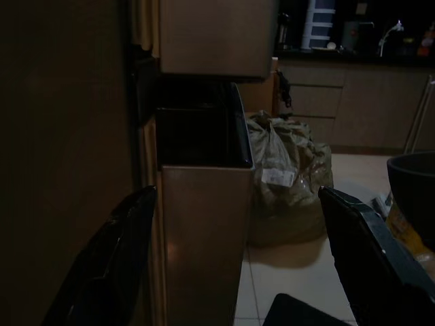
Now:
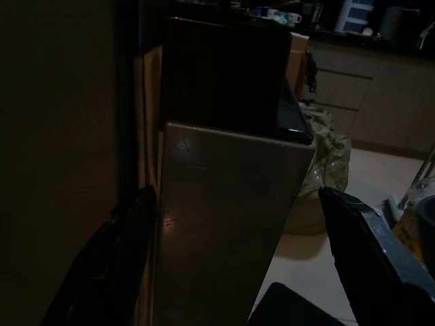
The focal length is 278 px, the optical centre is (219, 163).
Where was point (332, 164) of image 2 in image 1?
[316, 171]
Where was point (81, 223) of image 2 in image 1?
hidden
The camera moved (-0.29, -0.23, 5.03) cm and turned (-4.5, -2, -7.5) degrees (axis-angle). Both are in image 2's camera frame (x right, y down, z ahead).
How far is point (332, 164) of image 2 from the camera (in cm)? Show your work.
In image 1: (316, 171)
Lens distortion: small
With the camera's turn undone = (316, 171) rotated by (4.5, 2, 7.5) degrees = (326, 163)
Parallax in x = 326 - 332 = -6 px, too small to triangulate
Depth ~ 103.8 cm
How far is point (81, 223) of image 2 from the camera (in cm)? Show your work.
In image 1: hidden, so can't triangulate
Depth ~ 11.2 cm
